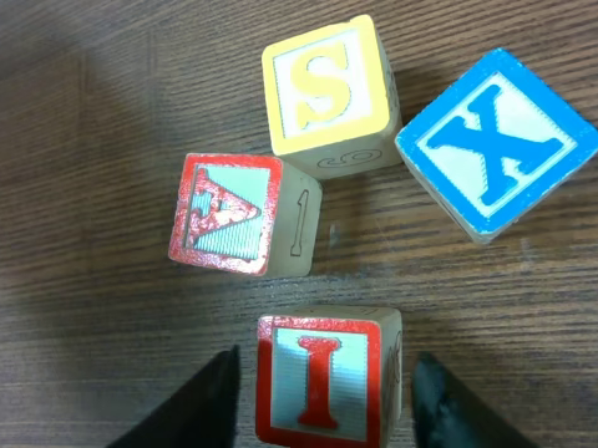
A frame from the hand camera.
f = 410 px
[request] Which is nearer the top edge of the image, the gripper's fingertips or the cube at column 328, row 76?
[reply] the cube at column 328, row 76
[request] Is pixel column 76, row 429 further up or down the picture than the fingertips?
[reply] down
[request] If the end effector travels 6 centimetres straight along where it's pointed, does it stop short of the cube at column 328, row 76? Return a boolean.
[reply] false
